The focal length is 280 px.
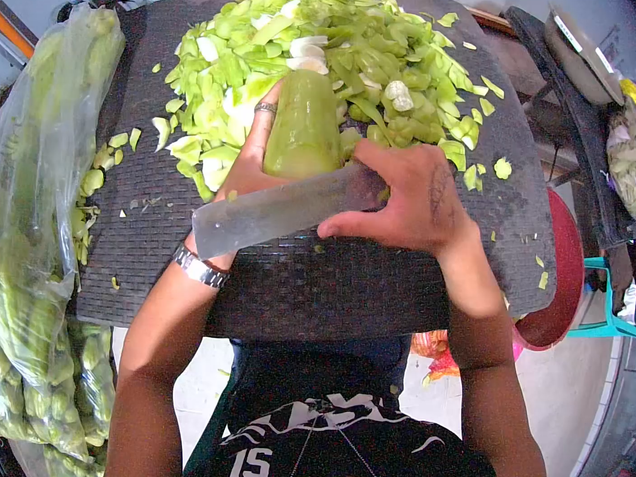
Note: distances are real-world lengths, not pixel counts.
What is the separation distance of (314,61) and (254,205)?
9.99 inches

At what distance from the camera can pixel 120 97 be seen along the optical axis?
361 mm

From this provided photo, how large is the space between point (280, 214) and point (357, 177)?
80 mm

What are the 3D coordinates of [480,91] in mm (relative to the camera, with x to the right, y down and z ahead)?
(314, -264, 398)

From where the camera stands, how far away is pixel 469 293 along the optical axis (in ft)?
0.825

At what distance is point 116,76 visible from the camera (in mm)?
372

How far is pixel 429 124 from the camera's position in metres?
0.369

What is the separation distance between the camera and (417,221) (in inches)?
9.11

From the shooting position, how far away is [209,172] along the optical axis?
0.348 metres

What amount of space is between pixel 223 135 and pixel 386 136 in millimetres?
225

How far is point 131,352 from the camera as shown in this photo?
24.3cm

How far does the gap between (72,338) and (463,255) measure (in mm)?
1139

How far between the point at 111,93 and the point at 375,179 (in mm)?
497

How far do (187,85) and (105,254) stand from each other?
28.6 centimetres

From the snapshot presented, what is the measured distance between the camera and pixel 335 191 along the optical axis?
22.6 centimetres

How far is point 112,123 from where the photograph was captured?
1.149 ft

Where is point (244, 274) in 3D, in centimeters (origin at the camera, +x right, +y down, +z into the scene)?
(-8.9, 4.4, 33.2)

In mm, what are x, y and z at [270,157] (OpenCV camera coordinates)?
(-39, -69, 230)
